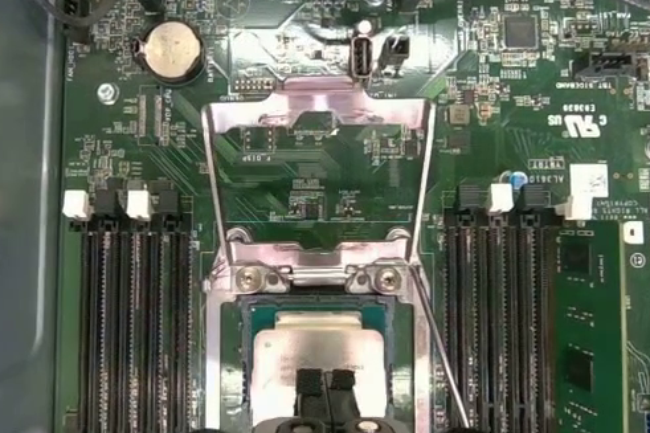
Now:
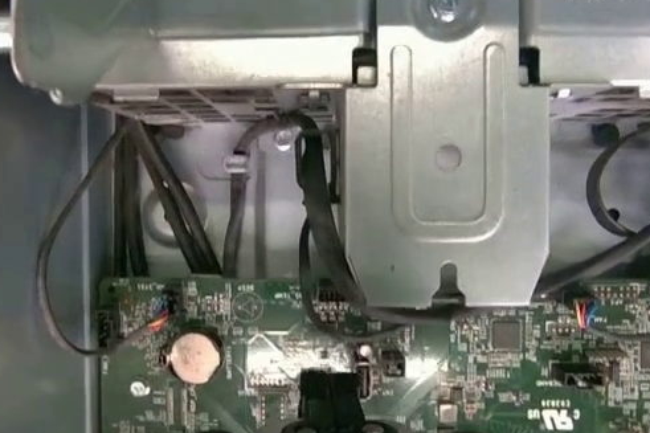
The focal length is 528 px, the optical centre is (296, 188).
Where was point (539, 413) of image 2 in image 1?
[561, 119]
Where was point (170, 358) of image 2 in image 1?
[143, 50]
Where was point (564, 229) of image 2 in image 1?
out of view
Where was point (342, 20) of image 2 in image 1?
out of view
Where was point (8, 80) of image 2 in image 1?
out of view
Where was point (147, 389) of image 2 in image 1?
[117, 95]
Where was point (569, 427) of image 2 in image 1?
[596, 134]
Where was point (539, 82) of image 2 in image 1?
out of view
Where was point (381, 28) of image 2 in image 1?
out of view
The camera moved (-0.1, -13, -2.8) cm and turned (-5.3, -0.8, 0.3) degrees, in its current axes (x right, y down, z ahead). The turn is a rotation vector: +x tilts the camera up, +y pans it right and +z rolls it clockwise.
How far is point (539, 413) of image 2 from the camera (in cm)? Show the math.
Same point in image 1: (561, 119)
Lens distortion: small
Without the rotation = (561, 119) rotated by (5.3, 0.8, -0.3) degrees = (574, 66)
Parallax in y = 66 - 413 = -347 px
Pixels from centre = 66 - 188 = -122 px
Depth = (focal length * move down - pixels from centre * move ahead) / parallax = (528 * (-13) - (-122) * (-2.8)) / (-347) = (-6864 - 341.6) / (-347) = -7205.6 / (-347) = 20.8 cm
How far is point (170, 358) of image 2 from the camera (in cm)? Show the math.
Same point in image 1: (143, 50)
Lens distortion: small
Without the rotation = (143, 50) rotated by (5.3, 0.8, -0.3) degrees = (146, -2)
Parallax in y = -2 - 358 = -360 px
Pixels from centre = -2 - 188 = -190 px
Depth = (focal length * move down - pixels from centre * move ahead) / parallax = (528 * (-13) - (-190) * (-2.8)) / (-360) = (-6864 - 532) / (-360) = -7396 / (-360) = 20.5 cm
